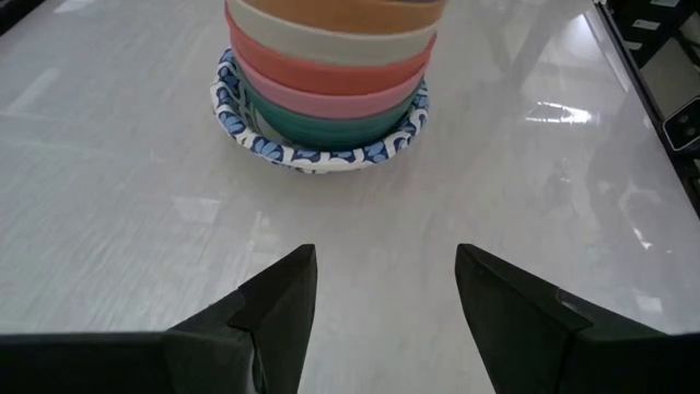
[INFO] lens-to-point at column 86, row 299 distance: 23.2 cm
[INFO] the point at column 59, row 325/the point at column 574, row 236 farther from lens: The point at column 574, row 236
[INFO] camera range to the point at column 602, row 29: 49.8 cm
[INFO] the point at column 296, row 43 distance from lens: 20.0 cm
